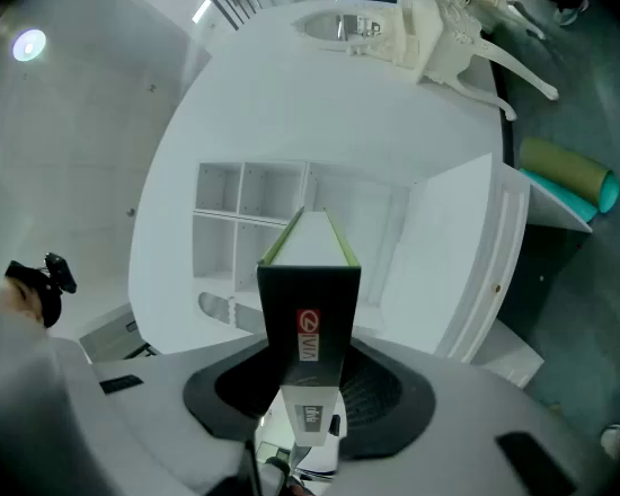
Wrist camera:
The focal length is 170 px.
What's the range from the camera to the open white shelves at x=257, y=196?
about 909 millimetres
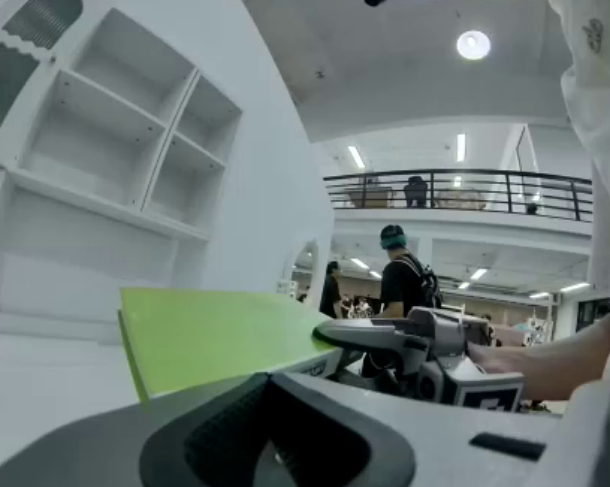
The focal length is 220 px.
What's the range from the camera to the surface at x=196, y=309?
about 195 millimetres
